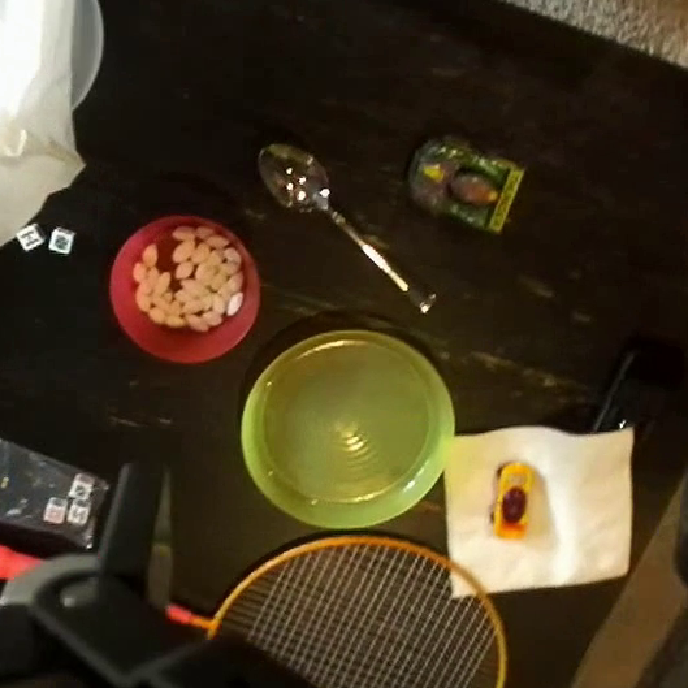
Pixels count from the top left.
Which vertical line of a 3x3 composition grid lies farther from the white napkin at pixel (570,550): left or right? Return JSON.
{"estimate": "left"}
Which side should I shove the red bowl at pixel (176,345) from, right or left, so it slides out of the frame across the more distant side edge? Return JSON.
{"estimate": "left"}
